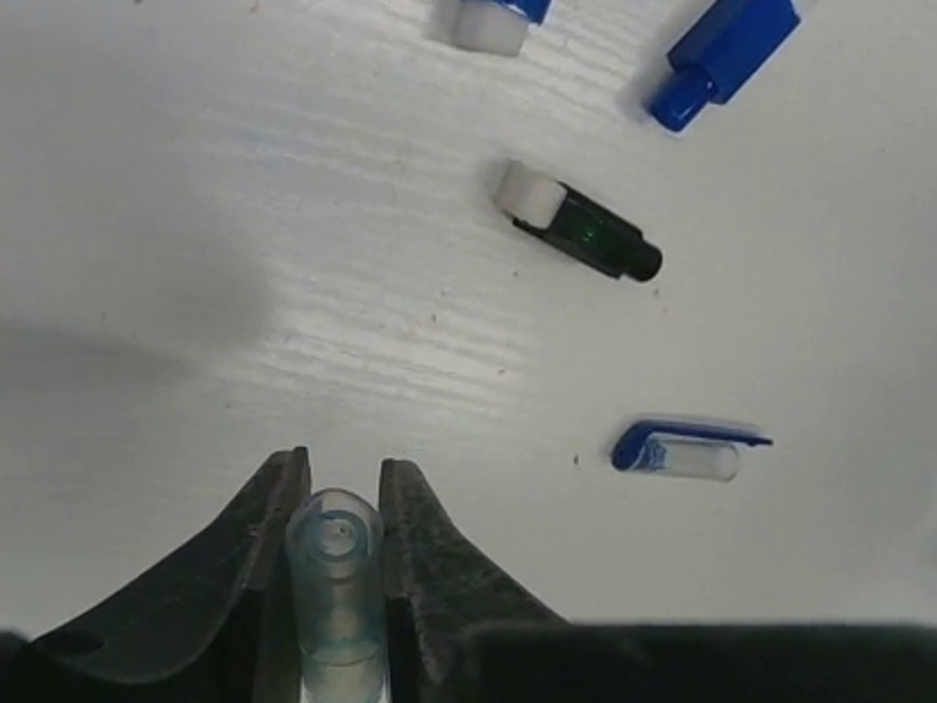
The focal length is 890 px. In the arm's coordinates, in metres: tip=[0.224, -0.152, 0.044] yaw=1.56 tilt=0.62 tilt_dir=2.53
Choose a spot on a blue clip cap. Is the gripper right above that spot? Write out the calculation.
Blue clip cap: at (729, 44)
Spot straight below the gripper: (285, 394)
Offset right in the image ≈ 0.091 m
Offset up in the image ≈ 0.066 m
Image right, in the arm's axes = (cos(yaw), sin(yaw)) = (cos(1.56), sin(1.56)) = (0.011, 1.000)
Image up, in the arm's axes = (-sin(yaw), cos(yaw)) = (-1.000, 0.011)
Move = offset right * image right + offset up * image up = 0.091 * (0.011, 1.000) + 0.066 * (-1.000, 0.011) = (-0.065, 0.092) m
New position = tip + move = (0.224, -0.152) + (-0.065, 0.092) = (0.159, -0.060) m
Length of the move = sqrt((-0.065)^2 + 0.092^2) = 0.113 m
Lined up (within 0.02 m)? 0.113 >= 0.02, so no
